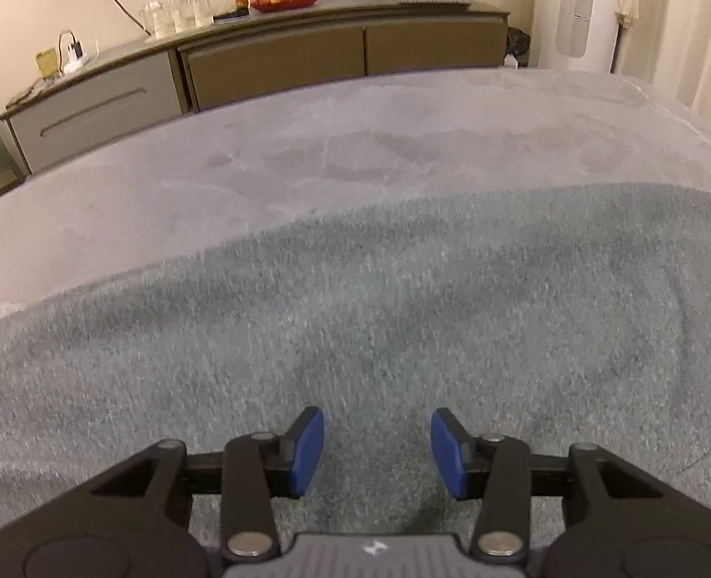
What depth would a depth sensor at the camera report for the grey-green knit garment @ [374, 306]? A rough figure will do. 22 cm
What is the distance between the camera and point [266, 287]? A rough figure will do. 25 cm
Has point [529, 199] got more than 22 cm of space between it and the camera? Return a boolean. true
